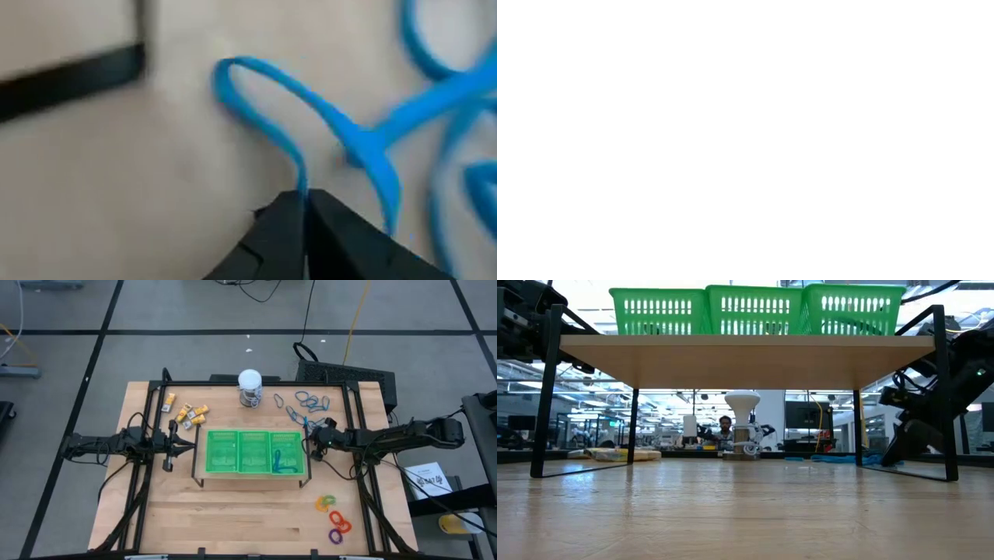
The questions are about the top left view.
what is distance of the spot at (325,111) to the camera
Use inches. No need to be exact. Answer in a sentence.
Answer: The distance between the lens and the spot at (325,111) is 5 inches.
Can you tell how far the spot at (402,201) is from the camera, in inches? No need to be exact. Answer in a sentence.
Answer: By my estimate, the spot at (402,201) is 5 inches from the camera.
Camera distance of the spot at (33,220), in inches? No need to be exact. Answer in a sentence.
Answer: The distance between the lens and the spot at (33,220) is 4 inches.
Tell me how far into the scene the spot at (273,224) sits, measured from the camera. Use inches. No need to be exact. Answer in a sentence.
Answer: The spot at (273,224) appears at a camera distance of 3 inches.
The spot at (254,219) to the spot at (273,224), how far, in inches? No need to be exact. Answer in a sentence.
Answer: In the real scene, the spot at (254,219) and the spot at (273,224) are separated by 1 inch, point to point.
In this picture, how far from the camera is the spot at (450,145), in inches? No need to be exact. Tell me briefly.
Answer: The camera depth at the spot at (450,145) is 5 inches.
